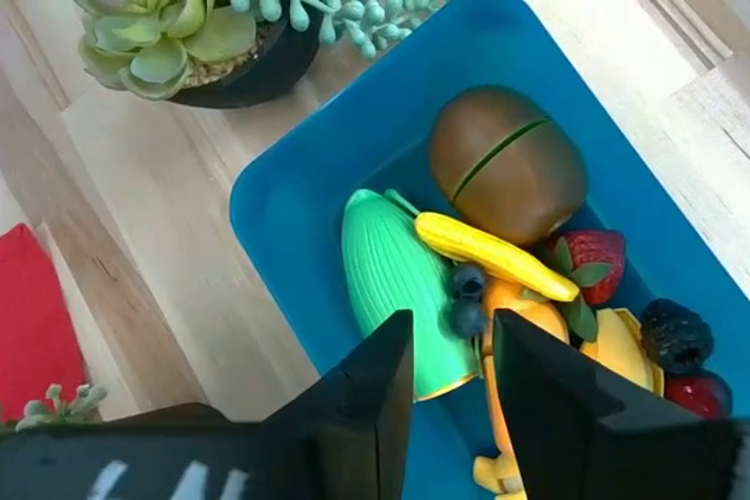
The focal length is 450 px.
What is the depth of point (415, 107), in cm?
18.1
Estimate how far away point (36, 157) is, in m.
0.276
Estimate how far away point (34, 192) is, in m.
0.276
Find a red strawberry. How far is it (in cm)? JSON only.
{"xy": [588, 252], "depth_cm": 17.1}
